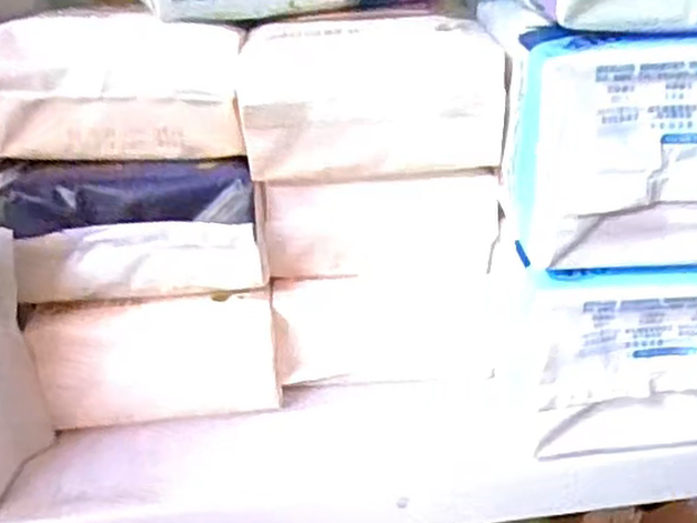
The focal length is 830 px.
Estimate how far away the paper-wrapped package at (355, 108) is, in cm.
30.1
